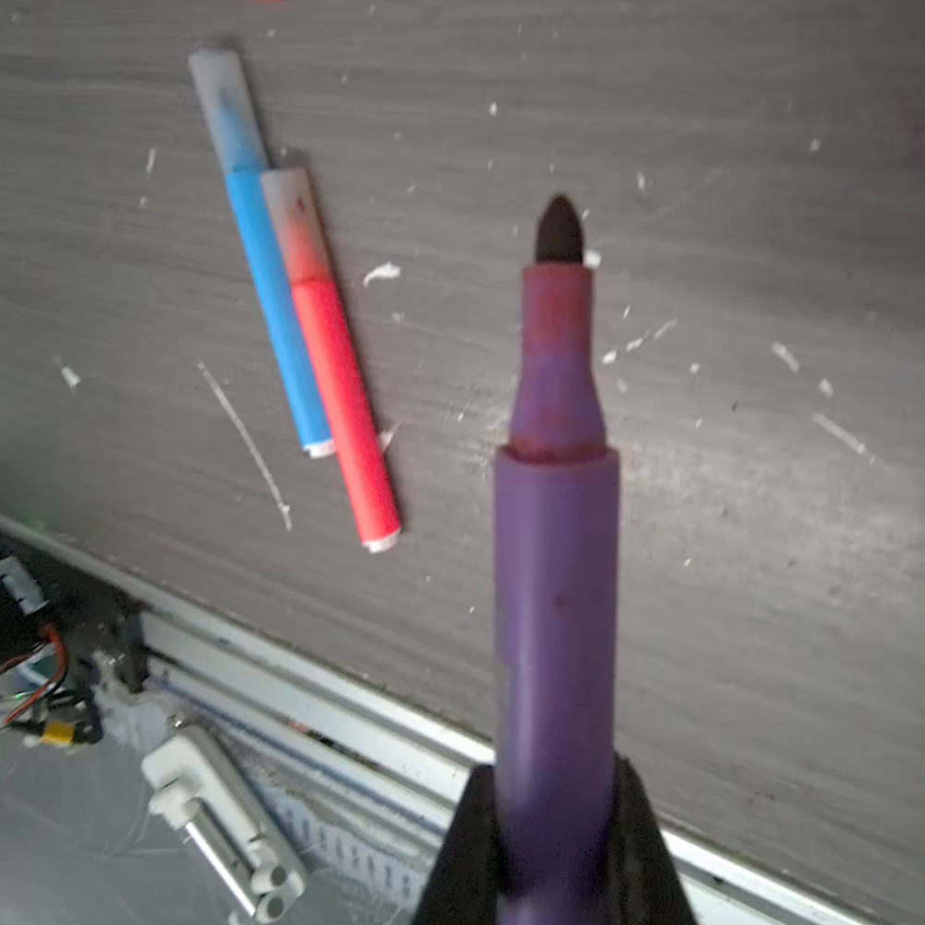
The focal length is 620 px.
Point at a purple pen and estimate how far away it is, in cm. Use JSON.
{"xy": [556, 472], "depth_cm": 6.4}
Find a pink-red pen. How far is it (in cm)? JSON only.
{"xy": [286, 185], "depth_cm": 21.1}
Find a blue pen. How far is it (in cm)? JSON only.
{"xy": [218, 77], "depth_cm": 20.8}
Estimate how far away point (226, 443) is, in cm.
27.9
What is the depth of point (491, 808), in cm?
7.4
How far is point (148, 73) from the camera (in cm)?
23.2
